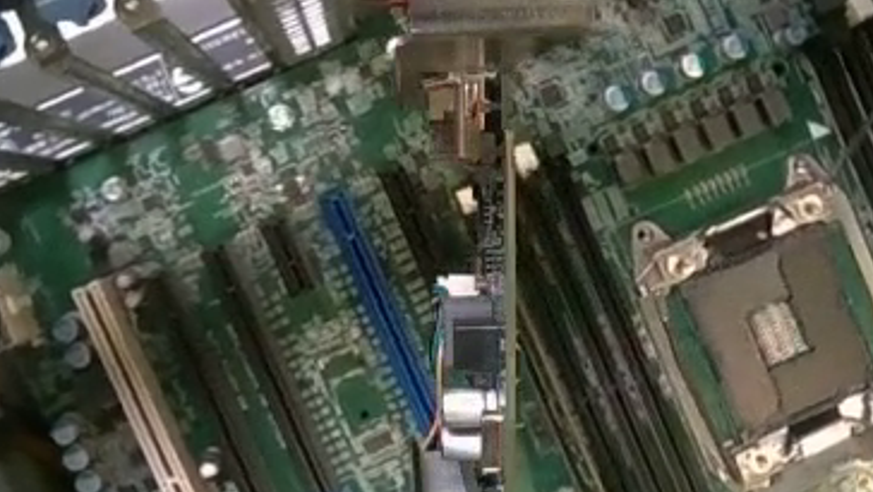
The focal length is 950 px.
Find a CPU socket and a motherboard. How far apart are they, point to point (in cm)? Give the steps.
CPU socket: pixel (771, 315), depth ~ 30.6 cm
Motherboard: pixel (809, 399), depth ~ 30.6 cm
Gap in the image plane ~ 3.0 cm
Depth gap = 30.6 - 30.6 = 0.0 cm
Distance = sqrt(gap in the image plane**2 + depth gap**2) = sqrt(3.0**2 + 0.0**2) = 3.0 cm
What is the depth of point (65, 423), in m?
0.301
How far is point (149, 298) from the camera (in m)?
0.299
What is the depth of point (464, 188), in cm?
30.5
